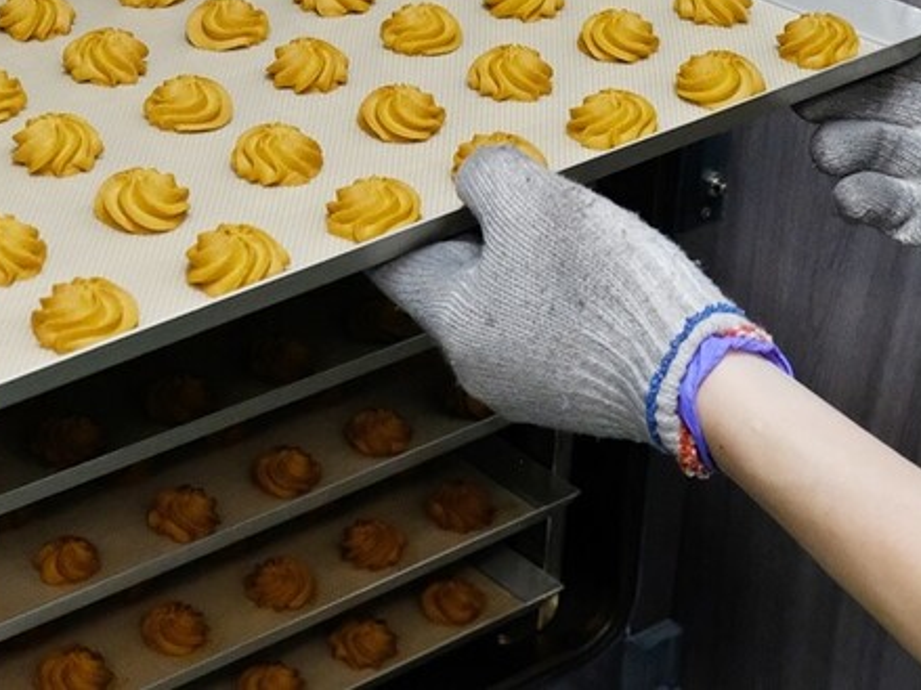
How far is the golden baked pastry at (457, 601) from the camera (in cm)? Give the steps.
Endpoints: (418, 600), (487, 600)
True span ≈ 4.6 cm
Span in the image = 487 - 418 = 69 px
Focal length ≈ 1780 px
Depth = focal length · true span / span in the image = 1780 · 4.6 / 69 = 118.7 cm
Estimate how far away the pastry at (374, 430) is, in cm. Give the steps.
Endpoints: (343, 432), (412, 432)
True span ≈ 4.2 cm
Span in the image = 412 - 343 = 69 px
Depth = focal length · true span / span in the image = 1780 · 4.2 / 69 = 108.3 cm
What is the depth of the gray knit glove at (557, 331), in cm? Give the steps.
Endpoints: (422, 249), (709, 474)
True span ≈ 14.2 cm
Span in the image = √((709 - 422)² + (474 - 249)²) = 365 px
Depth = focal length · true span / span in the image = 1780 · 14.2 / 365 = 69.2 cm
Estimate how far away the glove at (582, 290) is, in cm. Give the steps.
Endpoints: (428, 245), (711, 472)
True span ≈ 14.1 cm
Span in the image = √((711 - 428)² + (472 - 245)²) = 363 px
Depth = focal length · true span / span in the image = 1780 · 14.1 / 363 = 69.1 cm
